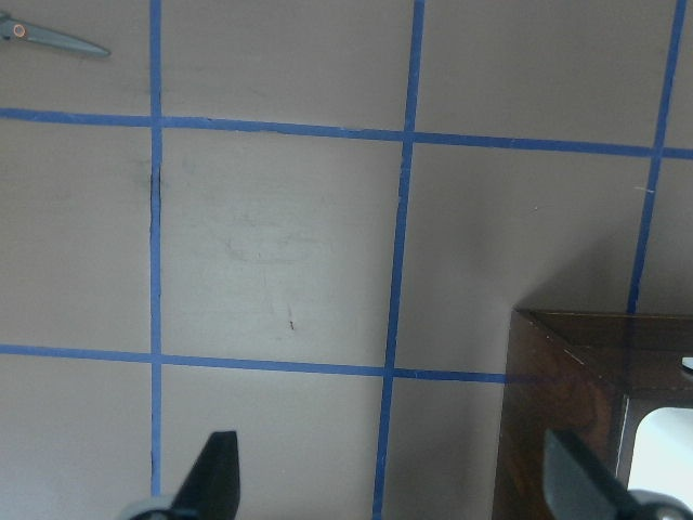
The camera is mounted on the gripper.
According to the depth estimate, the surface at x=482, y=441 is 53.3 centimetres from the camera.
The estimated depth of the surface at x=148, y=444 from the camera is 53.3 centimetres.
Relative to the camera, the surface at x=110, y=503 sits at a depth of 54.5 centimetres.
